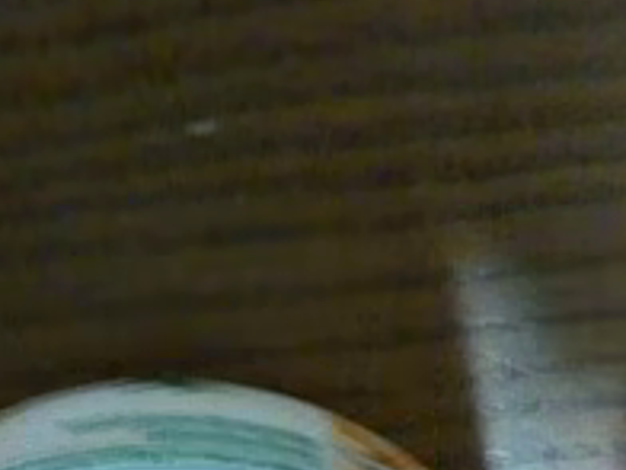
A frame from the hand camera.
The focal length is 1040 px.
**Question:** Calculate the distance from point 557,75 to point 490,247. (in inches) Just the number.
**Answer:** 0.6

**Question:** Point 464,238: more than 2 inches from the lens or not? Return a boolean.
**Answer:** true

**Question:** So is point 557,75 further from the camera than 2.3 inches, would you say? Return a boolean.
**Answer:** true

**Question:** What's the z-distance of point 151,65 from the camera in inches? Just the number.
**Answer:** 3.1

**Question:** Find the depth of point 4,116. (in inches) Just the number.
**Answer:** 3.1

**Question:** distance from point 212,449 to point 4,116 in inches? Just the number.
**Answer:** 1.2

**Question:** From where this photo was taken, how far away is point 177,91 in inches? Just the number.
**Answer:** 3.2

